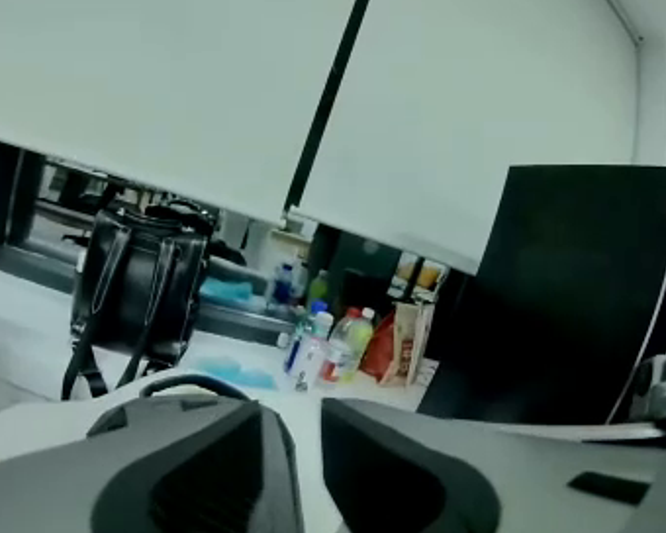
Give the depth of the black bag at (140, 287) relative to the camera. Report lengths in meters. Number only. 0.514
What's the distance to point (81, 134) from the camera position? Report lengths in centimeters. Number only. 47.2
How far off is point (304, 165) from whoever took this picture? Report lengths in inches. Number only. 26.3
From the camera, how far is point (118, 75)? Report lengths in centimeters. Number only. 46.8
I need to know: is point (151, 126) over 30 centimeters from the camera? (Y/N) Y
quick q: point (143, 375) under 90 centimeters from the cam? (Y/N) Y
